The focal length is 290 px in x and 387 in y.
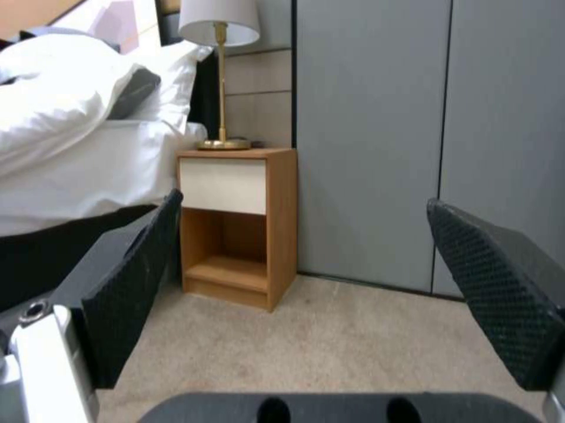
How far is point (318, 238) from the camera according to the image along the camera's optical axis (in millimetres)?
1190

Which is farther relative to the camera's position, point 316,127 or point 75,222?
point 316,127

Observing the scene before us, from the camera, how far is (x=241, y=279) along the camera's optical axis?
3.401 ft

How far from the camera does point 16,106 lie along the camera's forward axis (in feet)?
1.986

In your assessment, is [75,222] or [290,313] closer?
[75,222]

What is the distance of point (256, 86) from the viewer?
116.5 cm

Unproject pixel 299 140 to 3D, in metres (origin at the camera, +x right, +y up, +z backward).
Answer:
(0.061, 0.214, -1.153)

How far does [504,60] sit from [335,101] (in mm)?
525

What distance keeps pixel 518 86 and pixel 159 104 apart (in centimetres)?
118.0

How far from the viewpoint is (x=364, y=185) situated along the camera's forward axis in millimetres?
1090

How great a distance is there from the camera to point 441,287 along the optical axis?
1041 millimetres

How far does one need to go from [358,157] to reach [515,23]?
1.787ft

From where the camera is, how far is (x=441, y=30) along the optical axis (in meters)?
0.935

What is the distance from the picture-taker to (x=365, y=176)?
1.083m

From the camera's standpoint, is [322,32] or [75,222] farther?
[322,32]

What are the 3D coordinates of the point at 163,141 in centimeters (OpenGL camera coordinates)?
(-40.7, 17.7, -96.7)

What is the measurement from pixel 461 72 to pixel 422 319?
24.19 inches

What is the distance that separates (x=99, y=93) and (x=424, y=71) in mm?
998

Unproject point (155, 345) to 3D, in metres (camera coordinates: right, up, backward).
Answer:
(-0.368, -0.286, -0.817)

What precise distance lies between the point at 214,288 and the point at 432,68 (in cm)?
95.1

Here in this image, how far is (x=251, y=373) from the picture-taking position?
71.6 centimetres
